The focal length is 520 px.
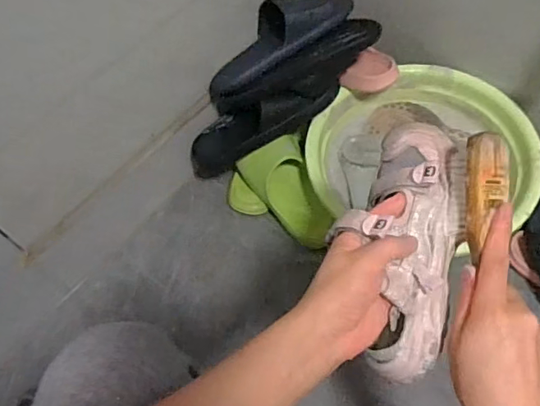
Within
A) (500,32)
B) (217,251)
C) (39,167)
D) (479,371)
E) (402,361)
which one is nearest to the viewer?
(479,371)

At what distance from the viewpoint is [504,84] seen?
2.816 feet

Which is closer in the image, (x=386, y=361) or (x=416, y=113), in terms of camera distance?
(x=386, y=361)

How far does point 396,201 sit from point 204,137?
1.827 ft

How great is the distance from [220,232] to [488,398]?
0.620m

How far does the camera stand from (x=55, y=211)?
767mm

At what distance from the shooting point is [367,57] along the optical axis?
86.3cm

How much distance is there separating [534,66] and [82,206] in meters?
0.735

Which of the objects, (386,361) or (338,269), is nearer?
(338,269)

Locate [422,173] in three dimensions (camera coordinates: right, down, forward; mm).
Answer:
(126, -25, 427)

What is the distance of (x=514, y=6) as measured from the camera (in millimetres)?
762

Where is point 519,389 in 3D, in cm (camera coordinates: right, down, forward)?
(17.3, 13.0, 35.9)

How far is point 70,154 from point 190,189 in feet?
0.923

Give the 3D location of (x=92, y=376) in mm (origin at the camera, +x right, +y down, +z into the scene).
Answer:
(-135, 132, 392)

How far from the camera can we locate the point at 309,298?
1.247ft

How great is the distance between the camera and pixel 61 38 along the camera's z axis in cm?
61.6

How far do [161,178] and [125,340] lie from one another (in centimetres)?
49.9

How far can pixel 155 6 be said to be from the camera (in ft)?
2.240

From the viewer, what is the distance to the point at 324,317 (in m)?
0.370

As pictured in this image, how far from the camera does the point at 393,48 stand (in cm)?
93.7

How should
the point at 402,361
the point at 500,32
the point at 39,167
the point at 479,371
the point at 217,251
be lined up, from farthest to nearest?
the point at 217,251
the point at 500,32
the point at 39,167
the point at 402,361
the point at 479,371

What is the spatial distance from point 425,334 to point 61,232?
1.954ft

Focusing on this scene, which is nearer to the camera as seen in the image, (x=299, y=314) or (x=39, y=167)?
(x=299, y=314)
